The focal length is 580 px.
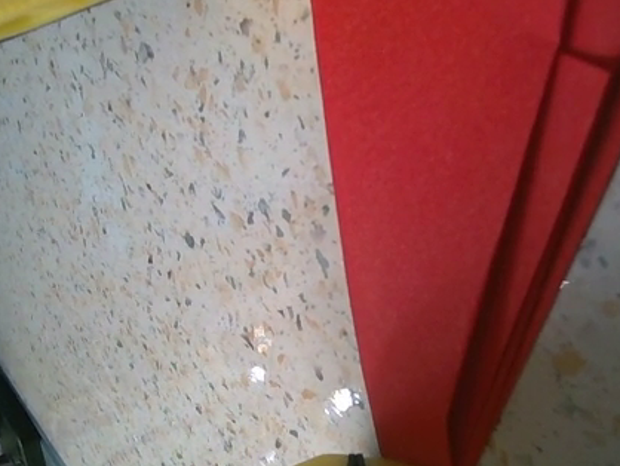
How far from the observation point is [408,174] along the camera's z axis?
6.8cm

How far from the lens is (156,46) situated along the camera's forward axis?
11.0cm

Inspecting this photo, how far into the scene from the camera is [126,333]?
168 millimetres

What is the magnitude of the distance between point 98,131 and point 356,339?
9.1 cm

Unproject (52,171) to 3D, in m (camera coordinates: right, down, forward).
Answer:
(-0.076, -0.018, 0.179)

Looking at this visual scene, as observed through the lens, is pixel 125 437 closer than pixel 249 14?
No

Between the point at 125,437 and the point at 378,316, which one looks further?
the point at 125,437

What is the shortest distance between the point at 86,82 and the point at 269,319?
7.6cm

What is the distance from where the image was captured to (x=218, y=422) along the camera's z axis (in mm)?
135

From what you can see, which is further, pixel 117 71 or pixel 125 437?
pixel 125 437

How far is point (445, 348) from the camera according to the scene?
71 mm

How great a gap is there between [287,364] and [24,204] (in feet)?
0.50

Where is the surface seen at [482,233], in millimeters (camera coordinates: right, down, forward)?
(19, 0, 62)

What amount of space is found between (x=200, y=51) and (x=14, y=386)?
33.4cm

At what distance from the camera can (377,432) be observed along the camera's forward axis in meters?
0.09

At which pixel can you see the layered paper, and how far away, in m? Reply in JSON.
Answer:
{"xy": [467, 158], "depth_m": 0.061}

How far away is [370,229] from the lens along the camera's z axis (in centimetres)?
7.6

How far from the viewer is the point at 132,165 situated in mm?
133
